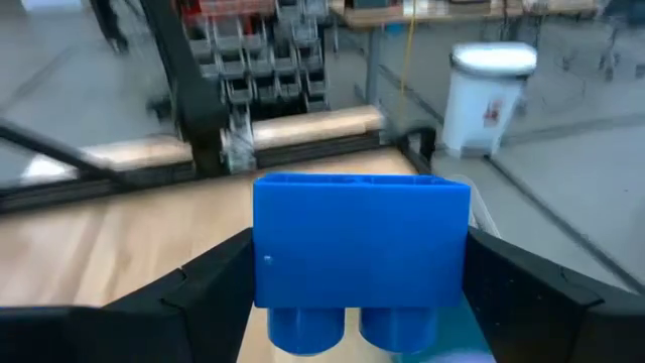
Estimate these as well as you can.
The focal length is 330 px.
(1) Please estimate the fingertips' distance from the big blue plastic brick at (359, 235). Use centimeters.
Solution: I estimate 1.9 cm.
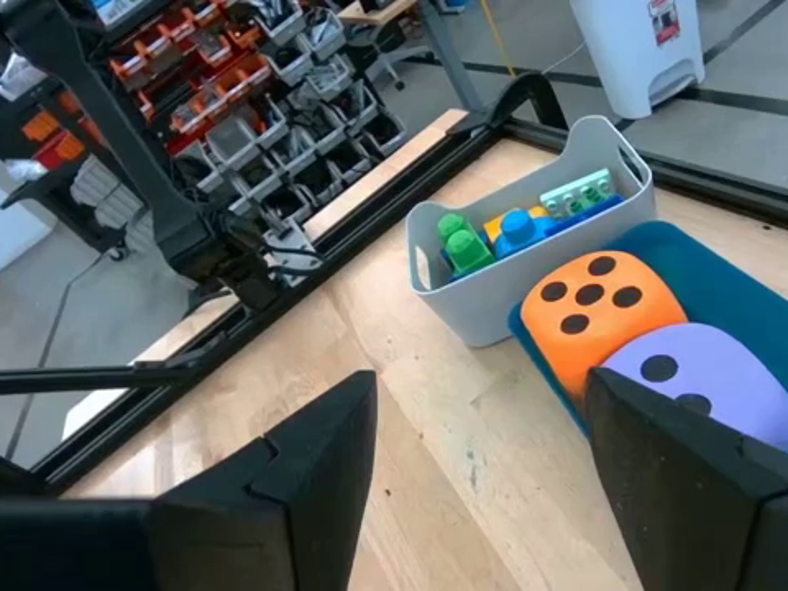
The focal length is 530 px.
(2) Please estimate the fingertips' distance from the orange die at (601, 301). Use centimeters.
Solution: I estimate 21.9 cm.
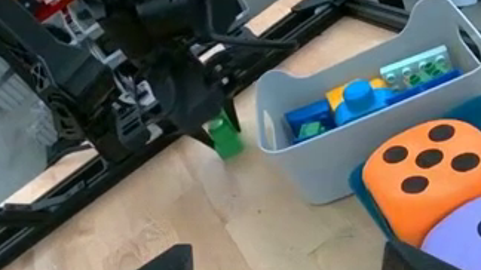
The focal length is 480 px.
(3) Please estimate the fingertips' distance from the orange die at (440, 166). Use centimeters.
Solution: I estimate 22.3 cm.
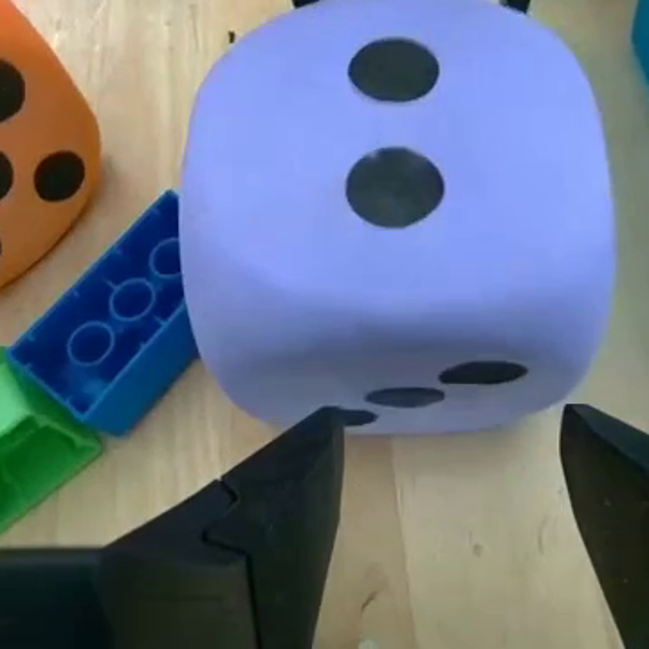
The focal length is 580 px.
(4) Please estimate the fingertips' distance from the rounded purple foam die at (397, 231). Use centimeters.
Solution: I estimate 3.8 cm.
